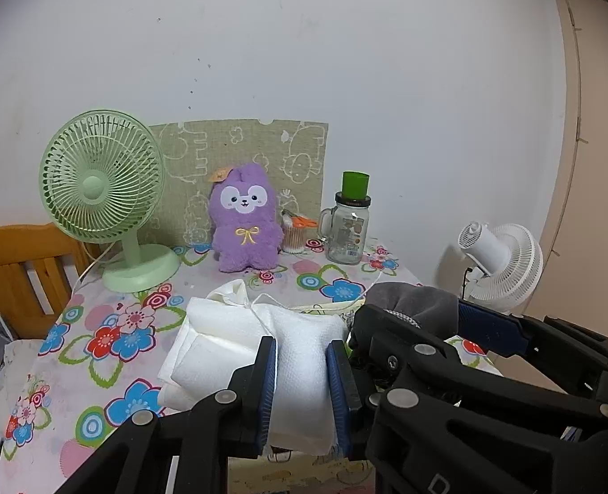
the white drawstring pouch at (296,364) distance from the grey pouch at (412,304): 6.5 cm.
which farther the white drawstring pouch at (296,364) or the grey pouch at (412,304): The grey pouch.
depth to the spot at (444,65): 55.7 cm.
